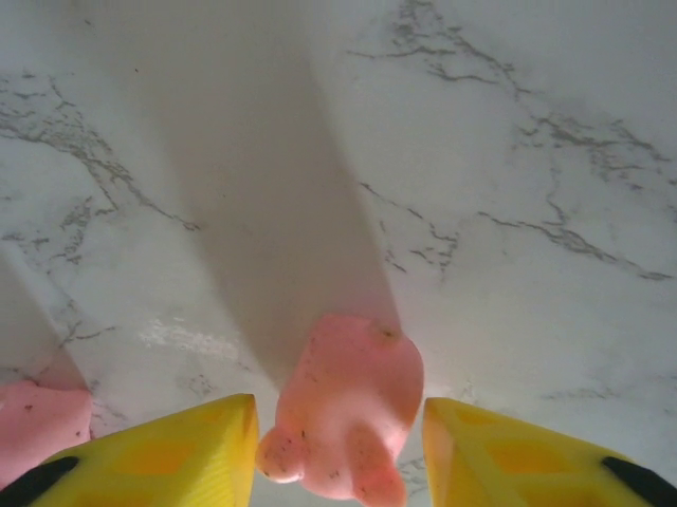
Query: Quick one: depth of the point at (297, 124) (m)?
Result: around 0.094 metres
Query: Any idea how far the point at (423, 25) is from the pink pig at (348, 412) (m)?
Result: around 0.085 metres
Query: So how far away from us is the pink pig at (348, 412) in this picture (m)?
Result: around 0.092 metres
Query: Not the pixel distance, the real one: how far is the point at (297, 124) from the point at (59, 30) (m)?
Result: around 0.057 metres
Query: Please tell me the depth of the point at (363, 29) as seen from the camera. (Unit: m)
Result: around 0.088 metres
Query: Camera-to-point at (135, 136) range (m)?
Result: around 0.097 metres
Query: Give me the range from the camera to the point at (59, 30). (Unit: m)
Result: around 0.093 metres
